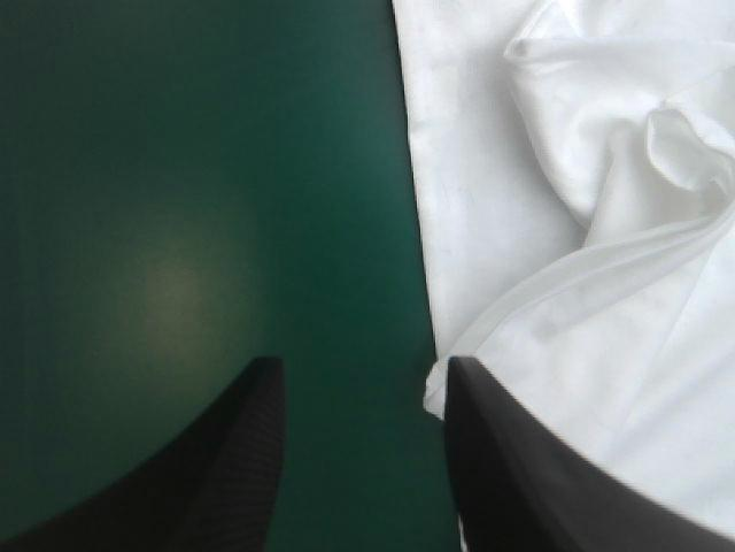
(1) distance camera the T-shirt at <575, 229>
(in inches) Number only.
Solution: 9
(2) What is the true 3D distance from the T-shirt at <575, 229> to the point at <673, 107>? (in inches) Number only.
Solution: 2
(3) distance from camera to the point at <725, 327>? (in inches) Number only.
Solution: 9
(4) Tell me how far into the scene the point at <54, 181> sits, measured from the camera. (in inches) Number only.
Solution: 10
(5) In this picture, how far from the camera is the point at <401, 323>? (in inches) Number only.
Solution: 10
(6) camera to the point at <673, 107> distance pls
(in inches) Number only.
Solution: 9
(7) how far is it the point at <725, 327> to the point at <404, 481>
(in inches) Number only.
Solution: 6
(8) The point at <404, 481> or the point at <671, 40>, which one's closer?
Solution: point at <671, 40>
